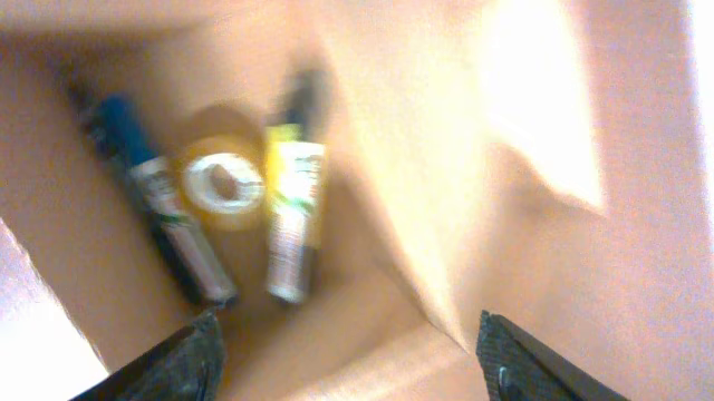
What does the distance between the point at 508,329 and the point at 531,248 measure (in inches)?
9.39

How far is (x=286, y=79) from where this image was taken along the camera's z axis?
22.2 cm

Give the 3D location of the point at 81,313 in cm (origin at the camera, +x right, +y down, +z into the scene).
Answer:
(-10.2, 4.3, 13.5)

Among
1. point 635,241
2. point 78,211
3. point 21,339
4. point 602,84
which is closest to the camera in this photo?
point 78,211

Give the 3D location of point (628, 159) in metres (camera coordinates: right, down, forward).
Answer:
(0.226, -0.032, 0.295)

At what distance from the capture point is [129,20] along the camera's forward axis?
0.169m

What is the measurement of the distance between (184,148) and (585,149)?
11.47 inches

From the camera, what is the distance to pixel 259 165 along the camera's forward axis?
0.221 metres

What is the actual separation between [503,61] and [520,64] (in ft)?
0.034

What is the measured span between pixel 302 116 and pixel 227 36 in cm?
6.2

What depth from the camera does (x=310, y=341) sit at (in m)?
0.205

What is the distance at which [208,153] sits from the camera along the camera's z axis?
0.689 ft

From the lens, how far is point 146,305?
18.1cm

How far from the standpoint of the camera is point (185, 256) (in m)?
0.216

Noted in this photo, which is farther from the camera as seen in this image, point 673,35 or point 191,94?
point 673,35

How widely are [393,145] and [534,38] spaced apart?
0.350ft

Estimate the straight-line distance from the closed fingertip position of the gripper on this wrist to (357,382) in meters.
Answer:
0.081

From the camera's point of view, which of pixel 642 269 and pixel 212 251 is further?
pixel 642 269

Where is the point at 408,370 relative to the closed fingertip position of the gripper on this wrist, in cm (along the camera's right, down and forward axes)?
(2.5, 4.2, 6.6)

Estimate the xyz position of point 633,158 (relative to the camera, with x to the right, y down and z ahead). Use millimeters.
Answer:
(230, -33, 295)

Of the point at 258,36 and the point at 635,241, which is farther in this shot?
the point at 635,241

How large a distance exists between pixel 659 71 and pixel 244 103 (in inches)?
12.47

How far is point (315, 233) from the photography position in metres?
0.245

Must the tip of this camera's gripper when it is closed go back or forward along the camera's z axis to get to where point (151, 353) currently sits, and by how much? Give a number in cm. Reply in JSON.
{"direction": "back", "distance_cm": 2.6}

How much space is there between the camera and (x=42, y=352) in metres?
0.224

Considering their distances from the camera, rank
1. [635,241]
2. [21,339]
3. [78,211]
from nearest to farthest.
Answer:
[78,211]
[21,339]
[635,241]

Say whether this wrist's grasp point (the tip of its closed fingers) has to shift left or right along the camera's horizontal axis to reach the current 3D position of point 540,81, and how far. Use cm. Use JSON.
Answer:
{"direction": "right", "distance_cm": 11.8}
